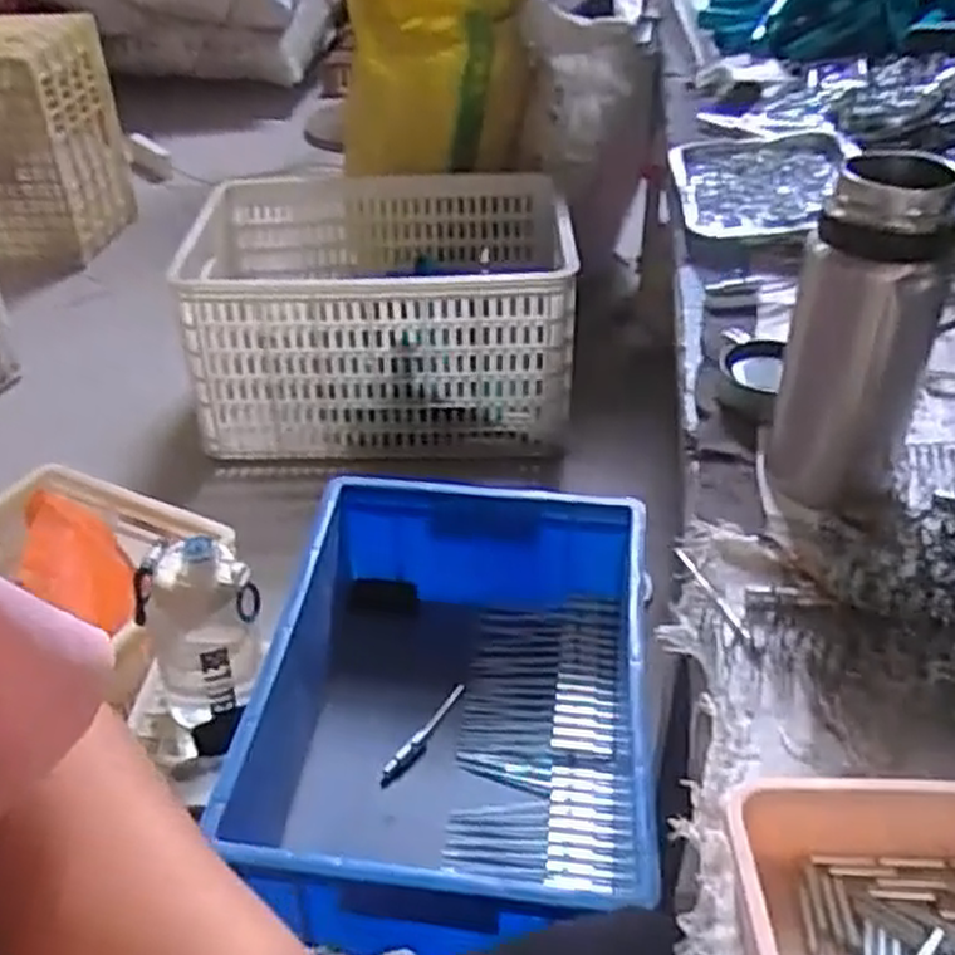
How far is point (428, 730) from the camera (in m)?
0.861
